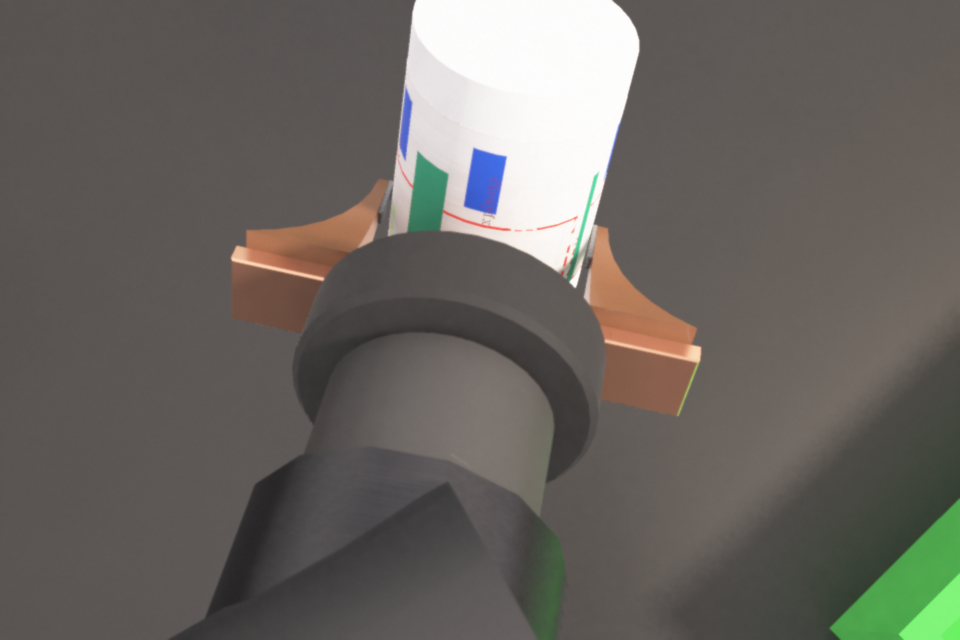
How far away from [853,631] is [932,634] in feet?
0.253

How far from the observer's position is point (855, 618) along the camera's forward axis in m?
0.636

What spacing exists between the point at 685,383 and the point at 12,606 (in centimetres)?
46.8

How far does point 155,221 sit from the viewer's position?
719mm

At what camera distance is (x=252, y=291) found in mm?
351

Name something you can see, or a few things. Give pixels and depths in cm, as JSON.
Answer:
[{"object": "bottle", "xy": [512, 121], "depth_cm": 33.1}]

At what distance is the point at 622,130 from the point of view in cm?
72.6

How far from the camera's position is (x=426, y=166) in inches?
13.97

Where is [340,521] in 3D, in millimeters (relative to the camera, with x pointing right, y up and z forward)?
(-29, -41, 260)

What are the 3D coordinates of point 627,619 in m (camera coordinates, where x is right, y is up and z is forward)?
(0.078, -0.158, 0.667)

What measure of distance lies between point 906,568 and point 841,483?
0.060m

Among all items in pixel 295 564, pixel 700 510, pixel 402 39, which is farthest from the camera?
pixel 402 39

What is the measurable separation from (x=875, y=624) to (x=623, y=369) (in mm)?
314

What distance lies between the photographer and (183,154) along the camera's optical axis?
2.387ft

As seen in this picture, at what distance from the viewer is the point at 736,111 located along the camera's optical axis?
727mm

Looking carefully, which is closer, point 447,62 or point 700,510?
point 447,62

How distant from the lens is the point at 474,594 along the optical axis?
21.9 cm

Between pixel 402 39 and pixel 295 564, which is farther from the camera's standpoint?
pixel 402 39
